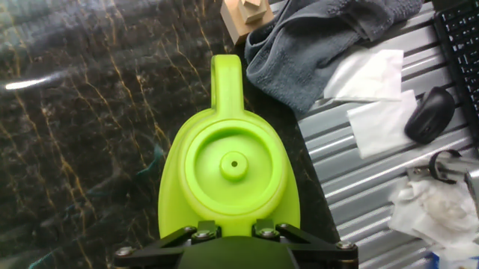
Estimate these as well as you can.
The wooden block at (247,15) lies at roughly 47.1cm from the camera.
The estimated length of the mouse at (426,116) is 10.4cm.
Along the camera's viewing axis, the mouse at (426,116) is 57.8cm out.
